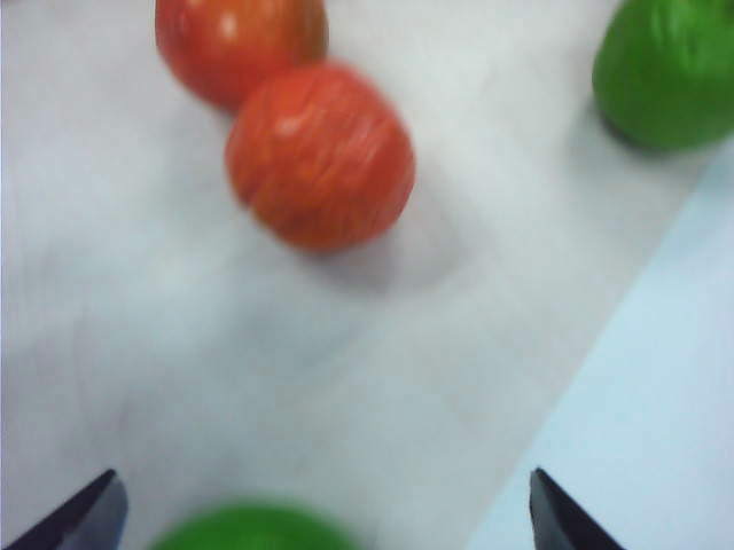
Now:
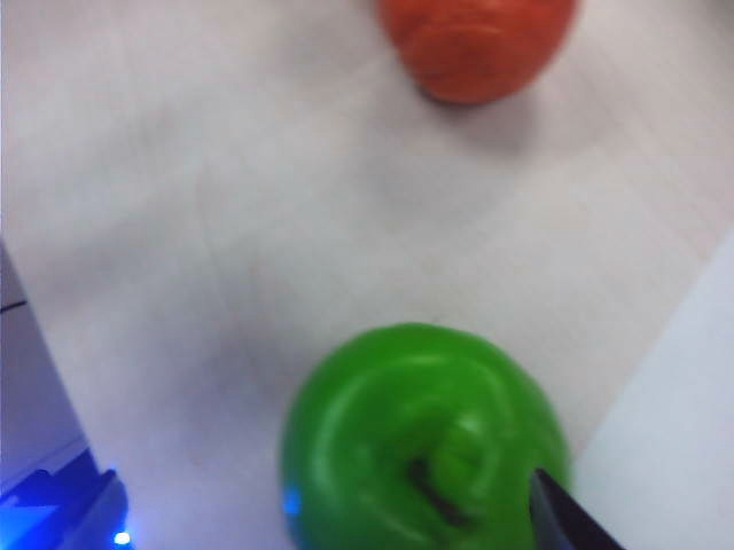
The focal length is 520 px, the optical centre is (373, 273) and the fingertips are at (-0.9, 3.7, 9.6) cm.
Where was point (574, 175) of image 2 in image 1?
[431, 308]
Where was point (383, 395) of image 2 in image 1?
out of view
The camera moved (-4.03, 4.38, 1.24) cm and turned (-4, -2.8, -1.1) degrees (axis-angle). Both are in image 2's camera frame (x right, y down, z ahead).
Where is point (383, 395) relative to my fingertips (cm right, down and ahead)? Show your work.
Match in image 1: out of view, so can't triangulate
Estimated depth: about 13.2 cm
Right of the camera = (x - centre x) * depth / focal length = (383 - 373) * 13.2 / 520 = 0.3 cm
Down from the camera = (y - centre y) * depth / focal length = (395 - 273) * 13.2 / 520 = 3.1 cm
From the fingertips = (right, down, depth) - fingertips = (0.3, 3.1, 13.2) - (-0.9, 3.7, 9.6) = (1.2, -0.6, 3.6) cm
Between the fingers? no
